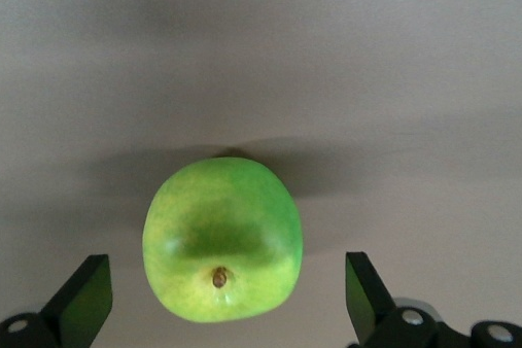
the round green apple - width (cm) = 7.5
lens-to-round green apple distance (cm) = 17.4
